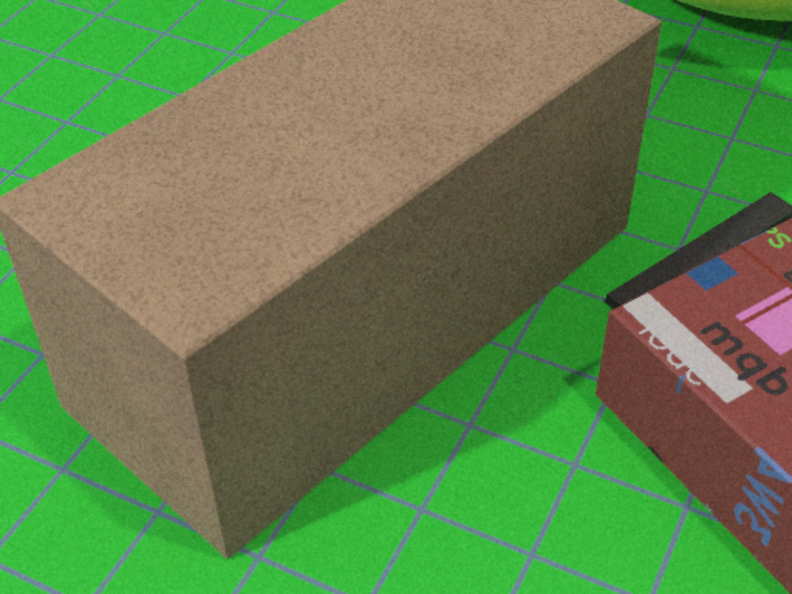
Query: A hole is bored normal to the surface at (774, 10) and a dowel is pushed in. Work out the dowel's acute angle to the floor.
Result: approximately 42 deg
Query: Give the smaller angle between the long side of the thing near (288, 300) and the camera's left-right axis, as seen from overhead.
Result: approximately 46 deg
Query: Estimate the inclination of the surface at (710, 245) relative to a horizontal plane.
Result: approximately 0 deg
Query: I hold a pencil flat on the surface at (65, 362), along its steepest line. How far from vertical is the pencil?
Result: approximately 0 deg
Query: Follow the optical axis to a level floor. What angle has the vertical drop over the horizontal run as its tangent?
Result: approximately 46 deg
